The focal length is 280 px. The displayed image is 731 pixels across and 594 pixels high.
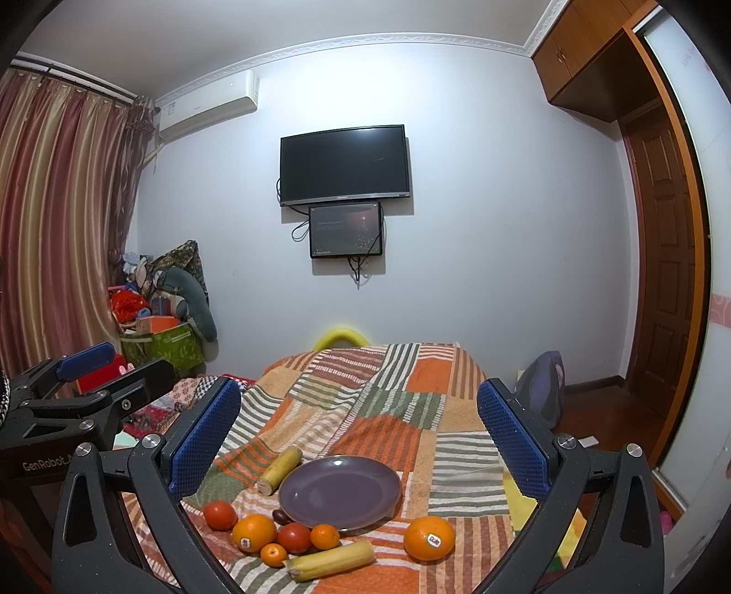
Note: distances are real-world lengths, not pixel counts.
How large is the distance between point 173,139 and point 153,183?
391 mm

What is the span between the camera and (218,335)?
1.755m

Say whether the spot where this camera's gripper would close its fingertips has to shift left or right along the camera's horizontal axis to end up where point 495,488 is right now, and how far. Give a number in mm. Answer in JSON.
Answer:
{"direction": "right", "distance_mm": 230}

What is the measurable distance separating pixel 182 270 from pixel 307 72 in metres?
1.569

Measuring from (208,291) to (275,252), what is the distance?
56.2 cm

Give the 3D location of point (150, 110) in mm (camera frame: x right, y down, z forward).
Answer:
(-1701, -1588, 1435)

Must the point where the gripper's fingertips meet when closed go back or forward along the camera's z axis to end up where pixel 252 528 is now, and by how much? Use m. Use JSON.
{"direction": "forward", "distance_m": 0.121}

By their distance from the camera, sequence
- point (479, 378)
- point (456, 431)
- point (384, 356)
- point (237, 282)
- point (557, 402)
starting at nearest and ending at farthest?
point (456, 431), point (479, 378), point (384, 356), point (557, 402), point (237, 282)

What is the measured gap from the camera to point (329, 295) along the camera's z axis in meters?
1.620

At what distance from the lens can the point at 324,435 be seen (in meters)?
0.551

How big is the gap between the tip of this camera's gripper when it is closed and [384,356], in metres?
0.778

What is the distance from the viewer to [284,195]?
4.885 feet

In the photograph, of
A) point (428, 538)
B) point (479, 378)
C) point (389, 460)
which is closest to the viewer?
point (428, 538)

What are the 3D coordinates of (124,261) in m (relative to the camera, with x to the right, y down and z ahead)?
(-1.773, -0.317, 1.588)

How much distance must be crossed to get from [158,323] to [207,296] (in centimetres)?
42.9

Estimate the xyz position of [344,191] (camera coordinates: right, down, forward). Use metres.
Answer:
(-0.067, -0.606, 1.445)

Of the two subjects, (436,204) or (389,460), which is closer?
(389,460)

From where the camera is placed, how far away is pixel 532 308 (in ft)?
4.839

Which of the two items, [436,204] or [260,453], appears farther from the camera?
[436,204]

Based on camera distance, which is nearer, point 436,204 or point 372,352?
point 372,352

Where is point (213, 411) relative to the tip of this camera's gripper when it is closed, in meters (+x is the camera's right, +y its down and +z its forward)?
(-0.051, 0.001, -0.045)

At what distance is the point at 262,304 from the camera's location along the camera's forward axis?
1.680 meters

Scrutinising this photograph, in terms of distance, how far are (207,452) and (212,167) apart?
6.678ft

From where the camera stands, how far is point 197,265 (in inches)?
65.32

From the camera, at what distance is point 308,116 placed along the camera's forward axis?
146.6 centimetres

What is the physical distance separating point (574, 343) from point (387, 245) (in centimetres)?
141.9

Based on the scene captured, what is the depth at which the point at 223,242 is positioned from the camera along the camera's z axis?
165.3cm
